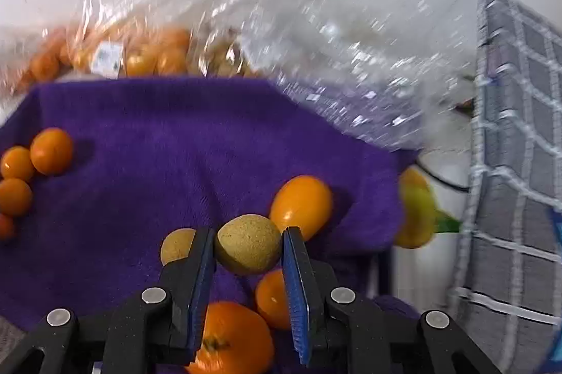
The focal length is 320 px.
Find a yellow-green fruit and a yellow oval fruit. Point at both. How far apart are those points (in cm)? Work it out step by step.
Yellow-green fruit: at (248, 242), depth ≈ 10.8 cm
Yellow oval fruit: at (302, 203), depth ≈ 16.3 cm
Offset in the image plane ≈ 2.9 cm
Depth offset = 16.3 - 10.8 = 5.5 cm
Distance = √(offset in the image plane² + depth offset²) = √(2.9² + 5.5²) = 6.2 cm
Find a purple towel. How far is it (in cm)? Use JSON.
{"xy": [178, 152], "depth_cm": 23.2}
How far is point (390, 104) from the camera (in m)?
0.188
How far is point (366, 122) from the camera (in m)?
0.186
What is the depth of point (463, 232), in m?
0.151
